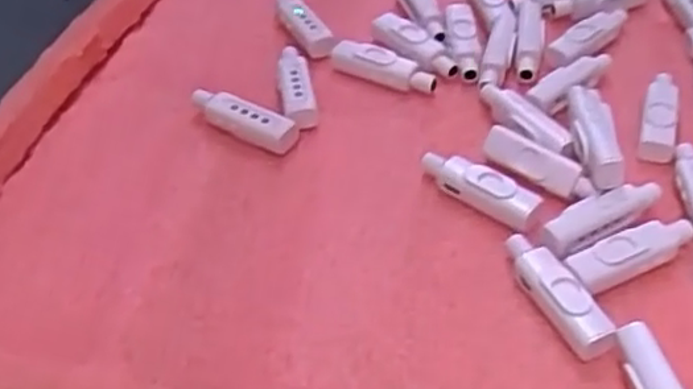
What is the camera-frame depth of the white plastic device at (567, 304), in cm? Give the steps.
Edges: (511, 235), (604, 352)
True size parallel to the image plane ≈ 5.5 cm
Size in pixels = √((604 − 511)² + (352 − 235)²) = 149 px
Focal length ≈ 830 px
Distance from the camera = focal length × true size / size in pixels = 830 × 5.5 / 149 = 30.6 cm
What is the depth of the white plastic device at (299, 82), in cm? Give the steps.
Edges: (289, 45), (303, 128)
True size parallel to the image plane ≈ 4.1 cm
Size in pixels = √((303 − 289)² + (128 − 45)²) = 84 px
Distance from the camera = focal length × true size / size in pixels = 830 × 4.1 / 84 = 40.5 cm
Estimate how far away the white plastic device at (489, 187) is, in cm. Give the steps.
Edges: (423, 155), (533, 214)
True size parallel to the image plane ≈ 5.3 cm
Size in pixels = √((533 − 423)² + (214 − 155)²) = 125 px
Distance from the camera = focal length × true size / size in pixels = 830 × 5.3 / 125 = 35.2 cm
